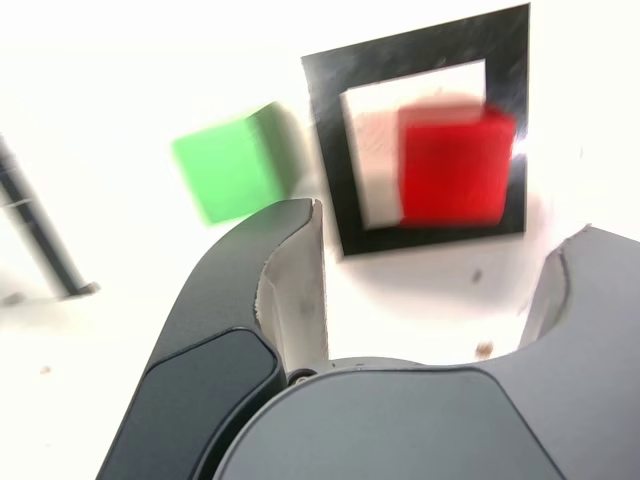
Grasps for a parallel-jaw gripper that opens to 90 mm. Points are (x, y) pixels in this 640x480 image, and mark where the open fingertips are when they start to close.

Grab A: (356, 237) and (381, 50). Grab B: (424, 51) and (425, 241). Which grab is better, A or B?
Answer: B

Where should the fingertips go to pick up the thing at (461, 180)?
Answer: [[371, 158], [517, 154]]

